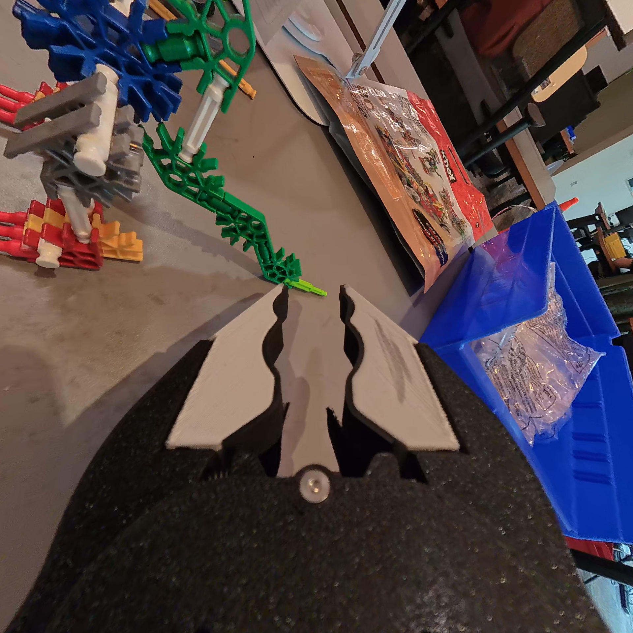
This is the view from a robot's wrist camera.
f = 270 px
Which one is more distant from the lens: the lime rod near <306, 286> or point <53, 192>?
The lime rod near <306, 286>
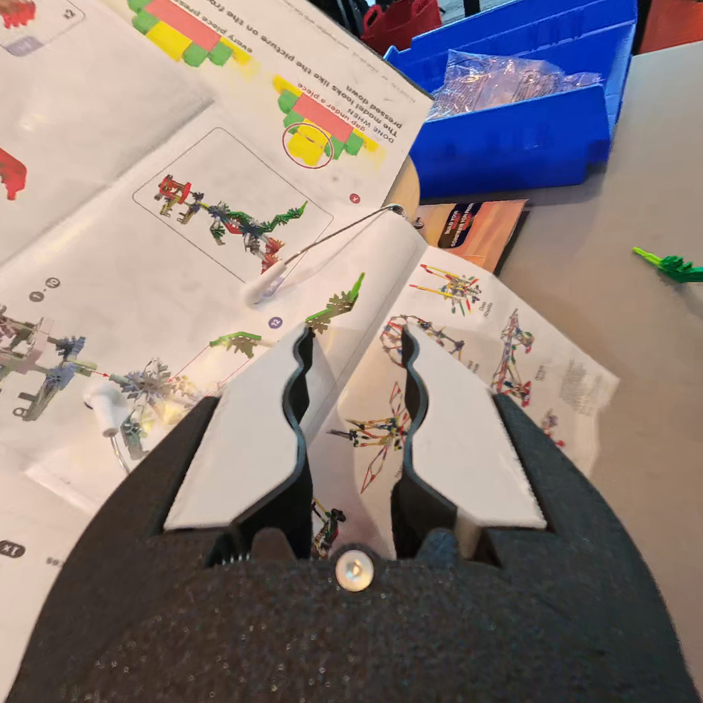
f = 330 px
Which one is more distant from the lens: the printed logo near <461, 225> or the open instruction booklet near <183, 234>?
The printed logo
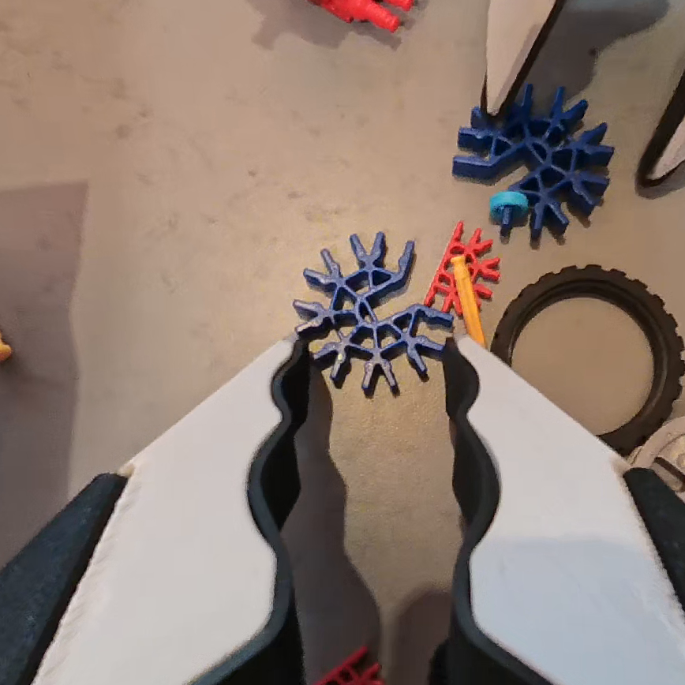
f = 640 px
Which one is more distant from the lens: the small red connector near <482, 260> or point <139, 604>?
The small red connector near <482, 260>
